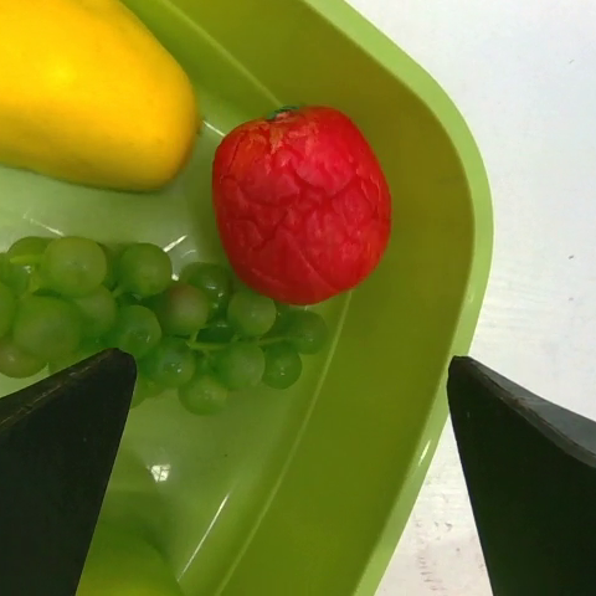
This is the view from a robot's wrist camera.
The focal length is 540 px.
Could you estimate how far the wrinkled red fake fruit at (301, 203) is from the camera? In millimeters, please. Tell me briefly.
163 mm or so.
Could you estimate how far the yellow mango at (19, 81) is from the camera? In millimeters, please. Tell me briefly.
147 mm or so.
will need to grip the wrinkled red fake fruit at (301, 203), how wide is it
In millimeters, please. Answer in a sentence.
I'd put it at 57 mm.
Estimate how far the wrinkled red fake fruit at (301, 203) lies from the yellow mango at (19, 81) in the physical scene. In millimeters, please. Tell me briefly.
Estimated: 85 mm.
